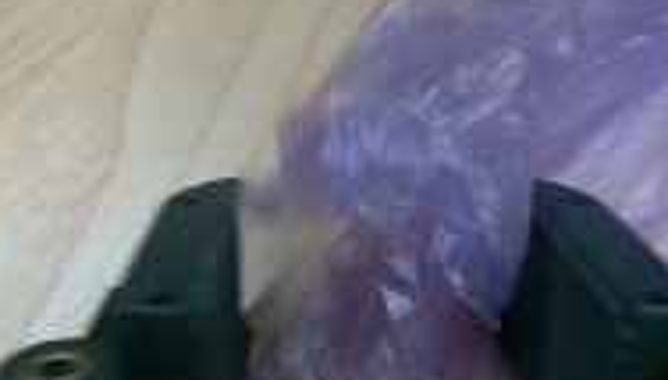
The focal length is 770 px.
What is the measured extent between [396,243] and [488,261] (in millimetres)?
11

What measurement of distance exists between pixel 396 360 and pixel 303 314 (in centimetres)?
1.2

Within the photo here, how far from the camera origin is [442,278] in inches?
3.64

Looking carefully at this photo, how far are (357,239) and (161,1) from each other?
71 mm

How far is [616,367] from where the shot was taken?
0.072m

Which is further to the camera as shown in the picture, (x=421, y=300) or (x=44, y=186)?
(x=44, y=186)

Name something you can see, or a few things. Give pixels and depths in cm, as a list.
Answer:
- bag (399, 289): 9.2 cm

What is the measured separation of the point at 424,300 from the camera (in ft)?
0.301

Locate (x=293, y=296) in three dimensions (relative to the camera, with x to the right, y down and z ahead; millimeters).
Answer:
(-5, 13, 93)

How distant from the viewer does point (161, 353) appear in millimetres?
72

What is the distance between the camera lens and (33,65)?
0.439 ft

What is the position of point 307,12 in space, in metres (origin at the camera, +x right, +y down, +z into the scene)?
(-0.005, -0.032, 0.141)

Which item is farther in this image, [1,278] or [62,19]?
[62,19]

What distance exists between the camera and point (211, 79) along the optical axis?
13.3 cm

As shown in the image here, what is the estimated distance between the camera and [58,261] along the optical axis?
0.375 ft

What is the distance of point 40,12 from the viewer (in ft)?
0.461

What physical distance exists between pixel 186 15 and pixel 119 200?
0.130 feet
